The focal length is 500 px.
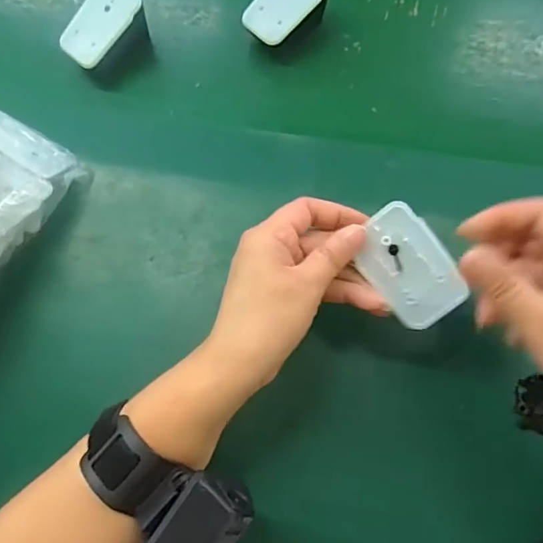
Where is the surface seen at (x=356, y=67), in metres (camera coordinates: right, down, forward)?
(0.069, -0.166, 0.410)

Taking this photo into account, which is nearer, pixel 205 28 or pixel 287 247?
pixel 287 247

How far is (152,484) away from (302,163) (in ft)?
0.789

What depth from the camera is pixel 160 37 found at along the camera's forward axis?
1.377ft

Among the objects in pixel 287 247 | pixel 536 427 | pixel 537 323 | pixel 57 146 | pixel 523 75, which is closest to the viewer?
pixel 537 323

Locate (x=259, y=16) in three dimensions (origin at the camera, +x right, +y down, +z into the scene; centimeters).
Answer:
(-1.0, -20.0, 39.4)

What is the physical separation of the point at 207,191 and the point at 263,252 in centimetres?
11.7

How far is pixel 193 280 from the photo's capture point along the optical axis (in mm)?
356

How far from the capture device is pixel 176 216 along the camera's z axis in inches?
14.39

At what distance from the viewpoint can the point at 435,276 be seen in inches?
11.61

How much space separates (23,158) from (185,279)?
0.138 meters

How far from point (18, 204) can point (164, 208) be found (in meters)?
0.097

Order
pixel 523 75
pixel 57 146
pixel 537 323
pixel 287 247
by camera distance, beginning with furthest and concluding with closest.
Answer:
pixel 523 75
pixel 57 146
pixel 287 247
pixel 537 323

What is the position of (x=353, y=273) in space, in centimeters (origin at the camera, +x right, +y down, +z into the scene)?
(4.9, 0.1, 30.3)

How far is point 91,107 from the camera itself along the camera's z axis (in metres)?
0.398

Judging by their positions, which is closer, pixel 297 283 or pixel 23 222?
pixel 297 283

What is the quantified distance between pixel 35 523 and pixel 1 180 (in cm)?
21.1

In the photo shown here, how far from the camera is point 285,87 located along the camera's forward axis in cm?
39.6

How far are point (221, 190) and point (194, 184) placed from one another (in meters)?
0.020

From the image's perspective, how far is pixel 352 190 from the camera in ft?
1.244

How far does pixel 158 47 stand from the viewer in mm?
418

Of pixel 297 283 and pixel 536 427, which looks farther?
pixel 536 427

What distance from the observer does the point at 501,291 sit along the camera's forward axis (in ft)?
0.831
